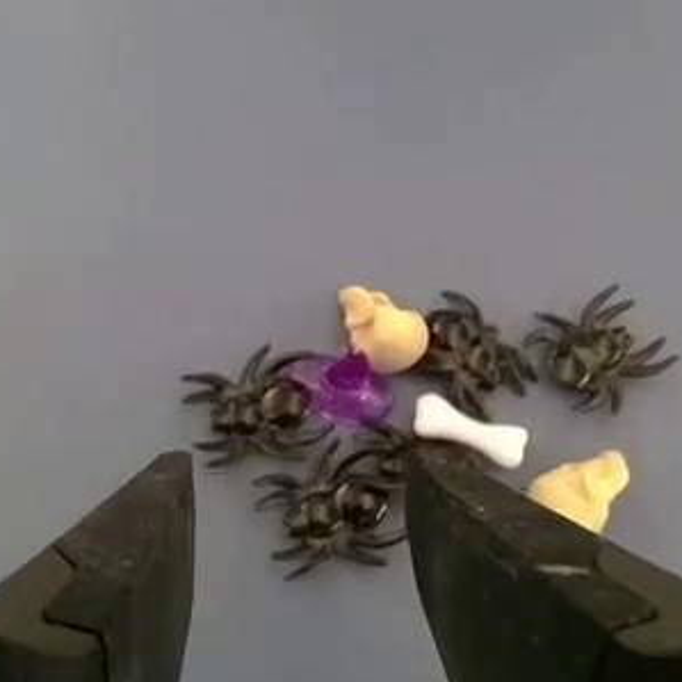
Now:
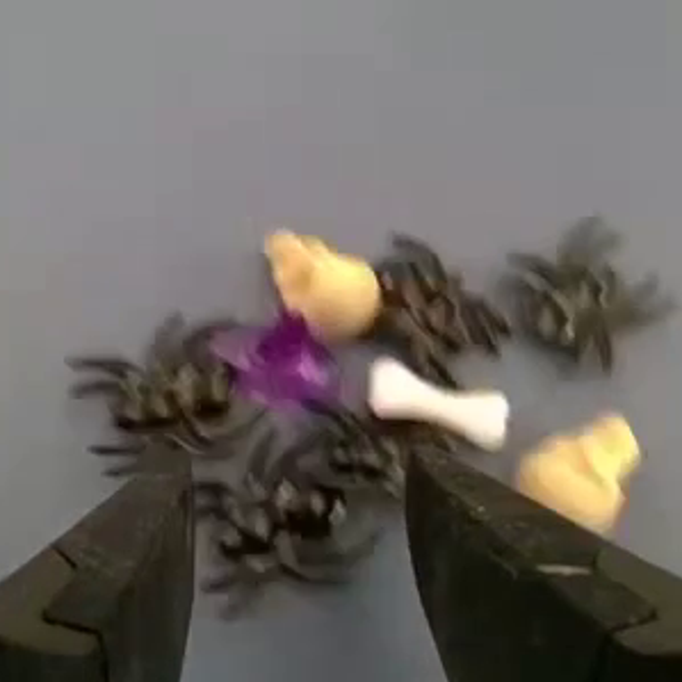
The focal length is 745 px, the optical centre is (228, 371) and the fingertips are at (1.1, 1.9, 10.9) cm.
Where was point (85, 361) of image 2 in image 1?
[194, 376]
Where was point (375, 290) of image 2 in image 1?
[424, 335]
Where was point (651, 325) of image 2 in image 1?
[656, 376]
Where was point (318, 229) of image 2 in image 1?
[383, 282]
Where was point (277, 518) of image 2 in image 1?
[334, 509]
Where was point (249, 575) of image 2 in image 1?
[310, 552]
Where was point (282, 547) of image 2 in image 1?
[337, 532]
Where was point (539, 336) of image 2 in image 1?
[560, 380]
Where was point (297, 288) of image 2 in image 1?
[362, 330]
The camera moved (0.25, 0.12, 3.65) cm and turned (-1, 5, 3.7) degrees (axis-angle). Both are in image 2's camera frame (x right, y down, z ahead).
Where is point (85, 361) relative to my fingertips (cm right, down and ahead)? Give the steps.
In image 1: (194, 376)
Lens distortion: small
Without the rotation = (194, 376) rotated by (1, -5, -3.7) degrees = (128, 367)
Disparity in x = 128 - 85 = 43 px
Pixels from centre = 128 - 228 = -100 px
Depth = (focal length * move right - pixels from centre * move ahead) / disparity = (745 * 0.25 - (-100) * 3.65) / 43 = (186.25 - (-365)) / 43 = 551.25 / 43 = 12.8 cm
Right of the camera = (x - centre x) * depth / focal length = (85 - 228) * 12.8 / 745 = -2.5 cm
Down from the camera = (y - centre y) * depth / focal length = (361 - 371) * 12.8 / 745 = -0.2 cm
Offset = (right, down, depth) - fingertips = (-2.5, -0.2, 12.8) - (1.1, 1.9, 10.9) = (-3.6, -2.1, 1.9) cm
Between the fingers? no
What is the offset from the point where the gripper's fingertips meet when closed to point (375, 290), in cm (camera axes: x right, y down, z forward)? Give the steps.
In image 1: (424, 335)
Lens distortion: small
Without the rotation = (424, 335) rotated by (1, -5, -3.7) degrees = (353, 312)
Disparity in x = 353 - 375 = -22 px
Pixels from centre = 353 - 228 = 125 px
Depth = (focal length * move right - pixels from centre * move ahead) / disparity = (745 * 0.25 - 125 * 3.65) / (-22) = (186.25 - 456.25) / (-22) = -270 / (-22) = 12.3 cm
Right of the camera = (x - centre x) * depth / focal length = (375 - 228) * 12.3 / 745 = 2.4 cm
Down from the camera = (y - centre y) * depth / focal length = (290 - 371) * 12.3 / 745 = -1.3 cm
Offset = (right, down, depth) - fingertips = (2.4, -1.3, 12.3) - (1.1, 1.9, 10.9) = (1.3, -3.2, 1.4) cm
Between the fingers? no
